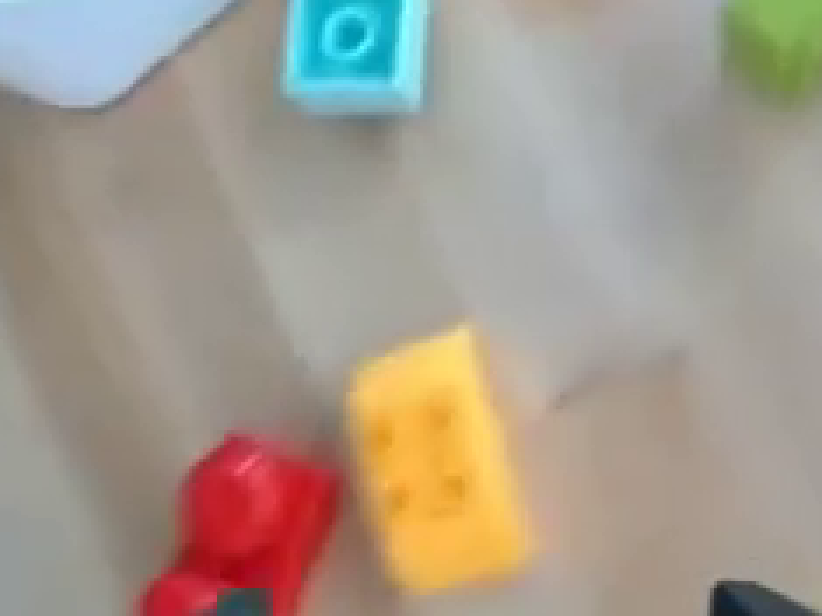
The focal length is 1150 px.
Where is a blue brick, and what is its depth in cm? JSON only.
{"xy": [355, 57], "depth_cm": 29.0}
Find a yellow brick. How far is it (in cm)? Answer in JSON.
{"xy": [438, 481], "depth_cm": 28.1}
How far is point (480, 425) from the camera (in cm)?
28.4
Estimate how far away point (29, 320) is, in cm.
33.4
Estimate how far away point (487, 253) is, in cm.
30.1
